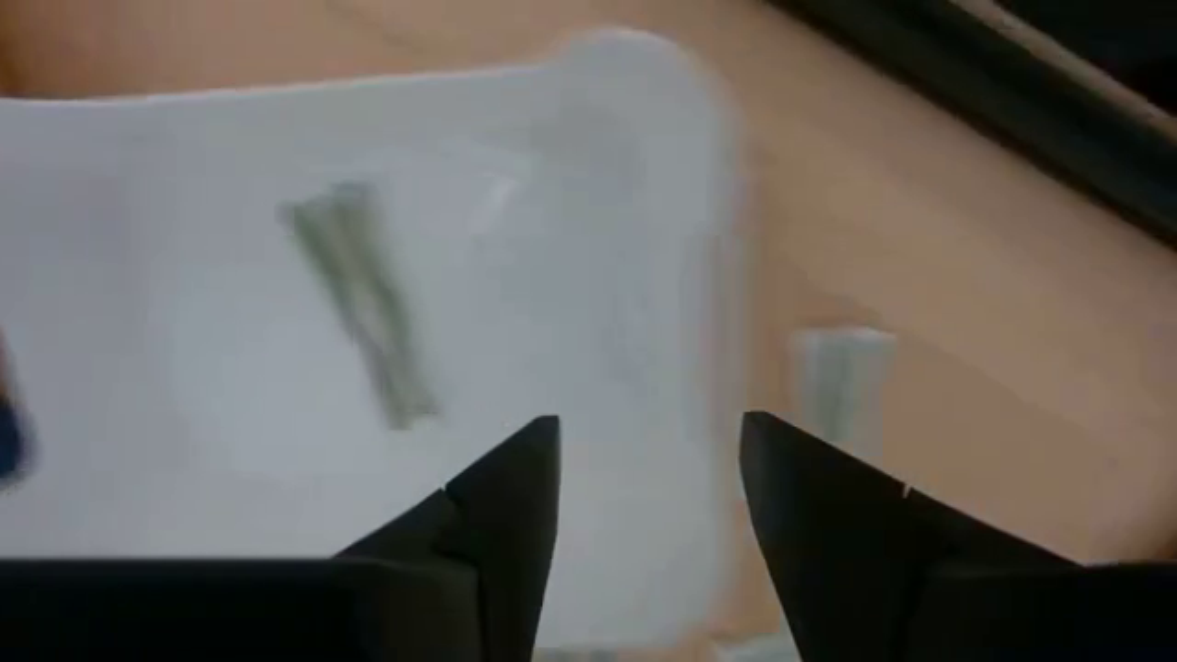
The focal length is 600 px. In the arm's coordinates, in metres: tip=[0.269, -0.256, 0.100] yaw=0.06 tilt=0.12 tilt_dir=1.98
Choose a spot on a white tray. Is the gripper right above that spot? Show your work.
White tray: at (548, 171)
Where the gripper would land: (634, 321)
Offset right in the image ≈ -0.028 m
Offset up in the image ≈ 0.049 m
Image right, in the arm's axes = (cos(yaw), sin(yaw)) = (cos(0.06), sin(0.06)) = (0.998, 0.060)
Image up, in the arm's axes = (-sin(yaw), cos(yaw)) = (-0.060, 0.998)
Move = offset right · image right + offset up · image up = -0.028 · (0.998, 0.060) + 0.049 · (-0.060, 0.998) = (-0.031, 0.047) m
New position = tip + move = (0.269, -0.256) + (-0.031, 0.047) = (0.238, -0.209) m
Distance to move = √((-0.031)² + 0.047²) = 0.056 m
Lined up (within 0.02 m)? 0.056 ≥ 0.02, so no
